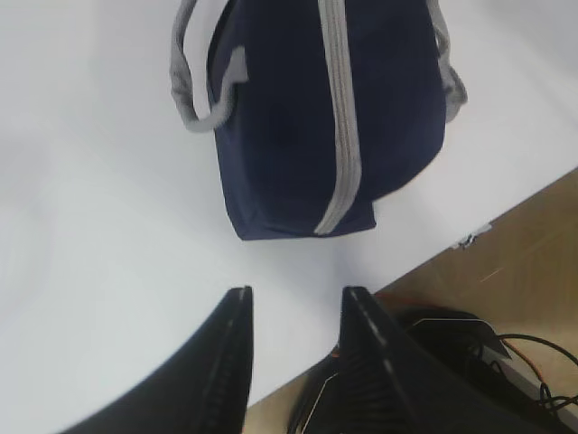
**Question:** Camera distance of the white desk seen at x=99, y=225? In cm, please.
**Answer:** about 43.2 cm

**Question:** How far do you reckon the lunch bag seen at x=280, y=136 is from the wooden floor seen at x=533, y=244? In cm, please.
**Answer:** about 122.2 cm

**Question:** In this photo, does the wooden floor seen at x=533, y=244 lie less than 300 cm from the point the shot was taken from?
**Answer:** yes

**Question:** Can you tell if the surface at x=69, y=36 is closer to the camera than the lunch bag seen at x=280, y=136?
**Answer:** no

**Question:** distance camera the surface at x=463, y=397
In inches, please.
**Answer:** about 2.8 in

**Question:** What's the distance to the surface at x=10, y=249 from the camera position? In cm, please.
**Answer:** about 42.2 cm

